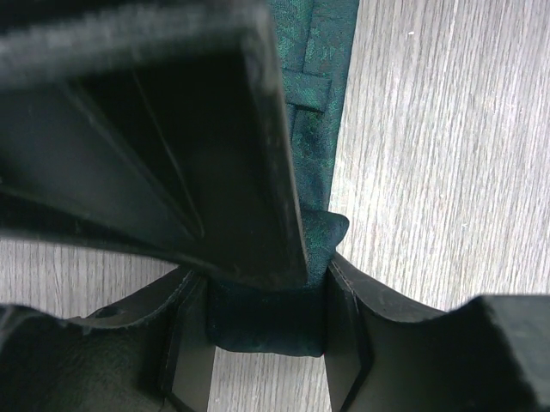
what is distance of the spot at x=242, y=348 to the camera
4.7 in

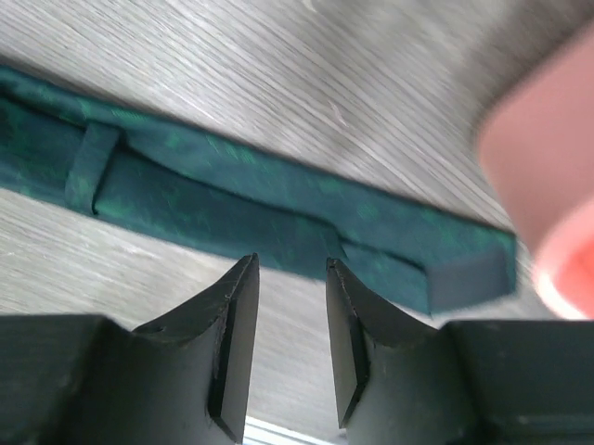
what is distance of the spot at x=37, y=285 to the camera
9.5 in

